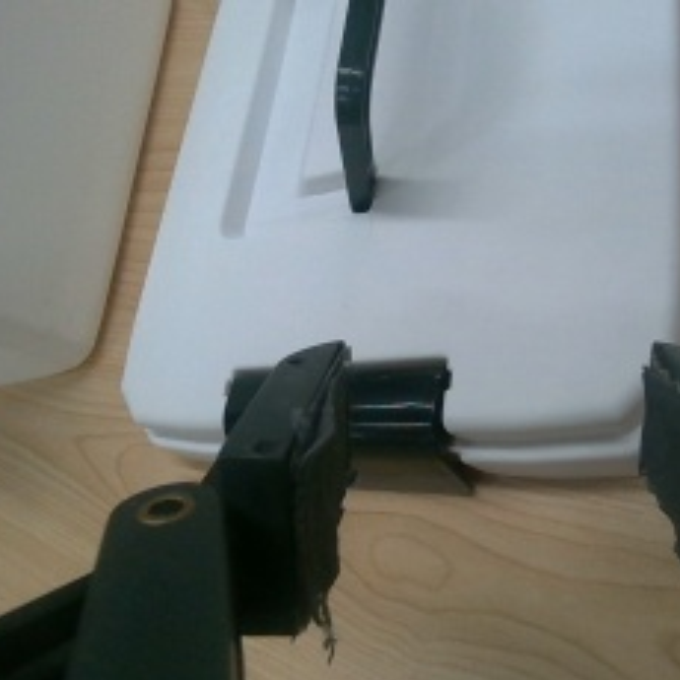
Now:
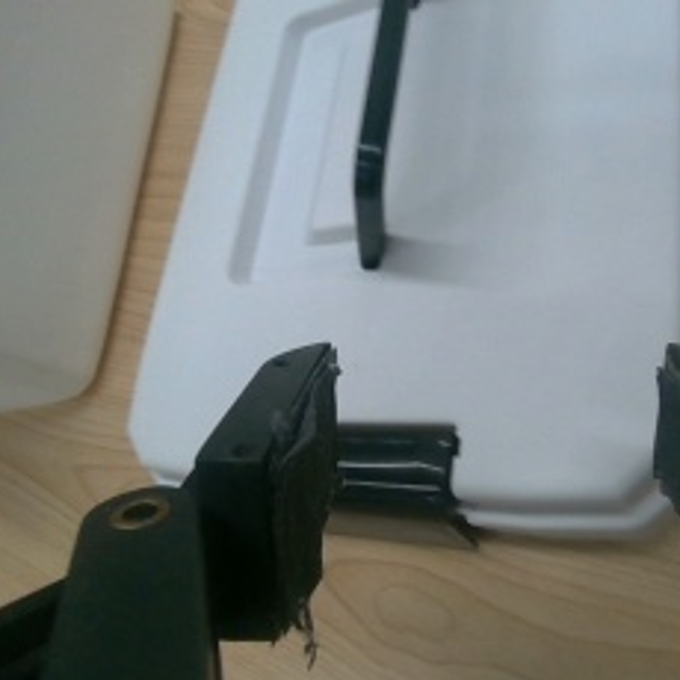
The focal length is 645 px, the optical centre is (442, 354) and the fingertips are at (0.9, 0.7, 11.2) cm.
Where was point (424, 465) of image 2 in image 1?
[415, 403]
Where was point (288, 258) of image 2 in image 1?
[280, 210]
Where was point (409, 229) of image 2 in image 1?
[398, 169]
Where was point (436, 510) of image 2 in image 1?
[428, 448]
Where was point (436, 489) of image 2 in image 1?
[427, 424]
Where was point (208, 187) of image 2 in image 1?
[202, 147]
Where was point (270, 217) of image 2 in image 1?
[263, 172]
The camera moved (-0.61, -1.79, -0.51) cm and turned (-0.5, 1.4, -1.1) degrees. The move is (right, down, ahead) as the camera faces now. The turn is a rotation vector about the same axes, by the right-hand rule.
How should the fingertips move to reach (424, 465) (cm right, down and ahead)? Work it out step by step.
In image 1: (415, 403)
Lens distortion: small
Without the rotation = (415, 403) rotated by (0.5, -1.4, 1.1) degrees = (398, 397)
Disparity in y = 397 - 465 = -68 px
Pixels from centre = 397 - 354 = 43 px
Depth = (focal length × move down - pixels from centre × move ahead) / disparity = (645 × (-1.79) - 43 × (-0.51)) / (-68) = (-1154.55 - (-21.93)) / (-68) = -1132.62 / (-68) = 16.7 cm
Right of the camera = (x - centre x) × depth / focal length = (424 - 442) × 16.7 / 645 = -0.5 cm
Down from the camera = (y - centre y) × depth / focal length = (465 - 354) × 16.7 / 645 = 2.9 cm
From the fingertips = (right, down, depth) - fingertips = (-0.5, 2.9, 16.7) - (0.9, 0.7, 11.2) = (-1.4, 2.2, 5.5) cm
Between the fingers? no
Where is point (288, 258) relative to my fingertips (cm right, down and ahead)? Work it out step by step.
In image 1: (280, 210)
Lens distortion: small
Without the rotation = (280, 210) rotated by (0.5, -1.4, 1.1) degrees = (266, 200)
Disparity in y = 200 - 258 = -58 px
Pixels from centre = 200 - 354 = -154 px
Depth = (focal length × move down - pixels from centre × move ahead) / disparity = (645 × (-1.79) - (-154) × (-0.51)) / (-58) = (-1154.55 - 78.54) / (-58) = -1233.09 / (-58) = 21.3 cm
Right of the camera = (x - centre x) × depth / focal length = (288 - 442) × 21.3 / 645 = -5.1 cm
Down from the camera = (y - centre y) × depth / focal length = (258 - 354) × 21.3 / 645 = -3.2 cm
From the fingertips = (right, down, depth) - fingertips = (-5.1, -3.2, 21.3) - (0.9, 0.7, 11.2) = (-6.0, -3.9, 10.1) cm
Between the fingers? no
